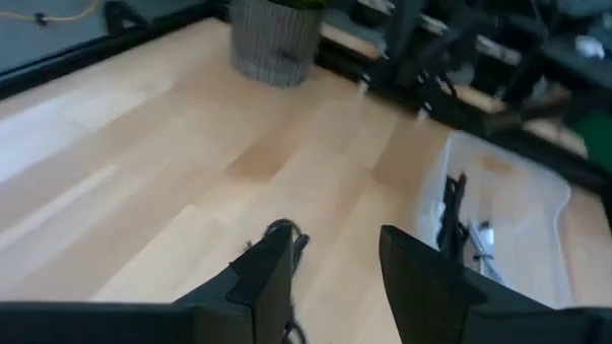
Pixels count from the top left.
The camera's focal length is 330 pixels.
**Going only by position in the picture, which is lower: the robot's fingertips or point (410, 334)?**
point (410, 334)

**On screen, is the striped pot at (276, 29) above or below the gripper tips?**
above

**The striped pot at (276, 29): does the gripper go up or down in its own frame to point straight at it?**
up

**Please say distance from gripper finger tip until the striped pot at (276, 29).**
roughly 398 mm

